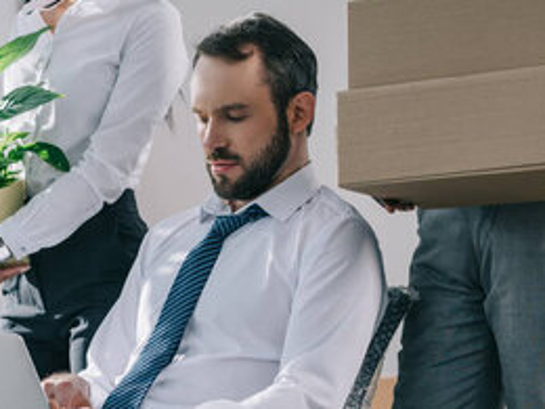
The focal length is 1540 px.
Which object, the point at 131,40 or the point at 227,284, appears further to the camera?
the point at 131,40

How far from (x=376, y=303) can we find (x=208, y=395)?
276mm

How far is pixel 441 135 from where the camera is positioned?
1.95 meters

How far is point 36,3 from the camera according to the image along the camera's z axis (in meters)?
2.88

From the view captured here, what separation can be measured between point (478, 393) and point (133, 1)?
3.26 ft

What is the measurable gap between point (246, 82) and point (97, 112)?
1.75 ft

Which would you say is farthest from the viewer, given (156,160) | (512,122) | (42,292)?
(156,160)

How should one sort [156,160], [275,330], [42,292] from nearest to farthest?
1. [275,330]
2. [42,292]
3. [156,160]

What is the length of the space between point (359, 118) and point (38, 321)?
34.7 inches

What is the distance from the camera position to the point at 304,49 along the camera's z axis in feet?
7.74

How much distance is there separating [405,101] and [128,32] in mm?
900

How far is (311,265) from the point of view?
220 cm

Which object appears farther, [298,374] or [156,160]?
[156,160]

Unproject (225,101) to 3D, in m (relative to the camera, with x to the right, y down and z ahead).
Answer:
(-0.07, -0.15, 2.31)

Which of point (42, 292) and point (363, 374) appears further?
point (42, 292)

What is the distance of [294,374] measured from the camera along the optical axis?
2095mm

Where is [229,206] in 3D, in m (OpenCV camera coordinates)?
(-0.07, 0.00, 2.38)

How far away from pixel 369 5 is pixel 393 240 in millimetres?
2593

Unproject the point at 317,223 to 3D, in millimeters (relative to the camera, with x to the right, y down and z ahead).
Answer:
(65, 27, 2255)

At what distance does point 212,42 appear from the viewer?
2.33m

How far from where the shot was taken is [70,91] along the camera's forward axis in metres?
2.75

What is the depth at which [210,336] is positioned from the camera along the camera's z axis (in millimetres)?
2265

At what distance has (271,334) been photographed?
224cm
